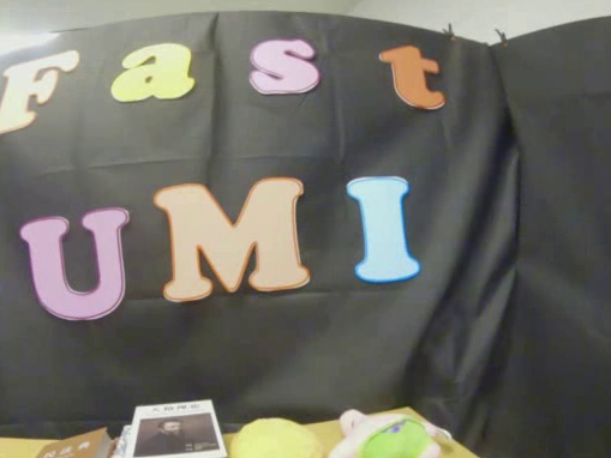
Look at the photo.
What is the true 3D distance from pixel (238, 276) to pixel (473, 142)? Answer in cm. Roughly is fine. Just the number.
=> 86
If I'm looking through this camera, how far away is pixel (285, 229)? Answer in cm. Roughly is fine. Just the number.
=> 105
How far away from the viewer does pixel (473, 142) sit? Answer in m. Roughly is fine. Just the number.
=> 1.16
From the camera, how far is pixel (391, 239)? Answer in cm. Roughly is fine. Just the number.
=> 108
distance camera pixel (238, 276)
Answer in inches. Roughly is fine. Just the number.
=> 40
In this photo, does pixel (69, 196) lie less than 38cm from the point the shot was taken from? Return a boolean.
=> false
